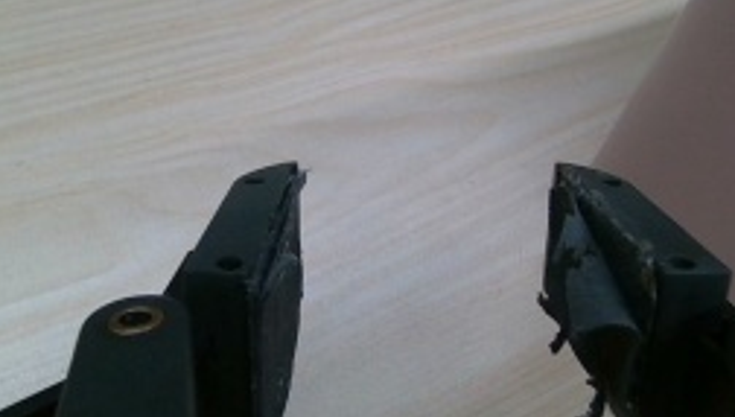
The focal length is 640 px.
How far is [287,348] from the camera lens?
94 mm

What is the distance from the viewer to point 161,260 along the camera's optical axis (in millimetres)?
172

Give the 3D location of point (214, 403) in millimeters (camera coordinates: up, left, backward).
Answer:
(-24, 19, -79)

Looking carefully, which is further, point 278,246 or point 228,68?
point 228,68

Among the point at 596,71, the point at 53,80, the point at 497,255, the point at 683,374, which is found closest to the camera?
the point at 683,374

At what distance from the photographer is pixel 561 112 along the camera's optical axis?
0.720 ft

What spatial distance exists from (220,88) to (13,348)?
0.098 meters

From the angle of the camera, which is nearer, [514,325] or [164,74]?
[514,325]

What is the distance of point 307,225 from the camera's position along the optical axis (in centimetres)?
18.3

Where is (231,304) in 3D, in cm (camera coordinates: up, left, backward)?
(-1.1, 1.6, -7.6)

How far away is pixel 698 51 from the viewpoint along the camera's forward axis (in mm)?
128

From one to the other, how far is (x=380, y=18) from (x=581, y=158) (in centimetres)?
9.1

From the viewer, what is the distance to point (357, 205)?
7.43 inches

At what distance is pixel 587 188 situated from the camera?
9.7 cm

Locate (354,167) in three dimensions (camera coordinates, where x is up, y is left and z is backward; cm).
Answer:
(1.3, 0.4, -19.6)

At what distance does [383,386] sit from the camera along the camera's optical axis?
0.522 ft

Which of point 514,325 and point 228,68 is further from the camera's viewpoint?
point 228,68

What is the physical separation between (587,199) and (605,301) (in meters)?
0.019

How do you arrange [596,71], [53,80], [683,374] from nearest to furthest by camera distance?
[683,374], [53,80], [596,71]

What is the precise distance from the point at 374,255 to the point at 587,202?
9.2 cm

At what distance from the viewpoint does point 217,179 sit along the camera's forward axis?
18.9 centimetres

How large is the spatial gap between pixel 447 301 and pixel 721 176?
2.96 inches

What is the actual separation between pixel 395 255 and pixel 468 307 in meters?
0.025
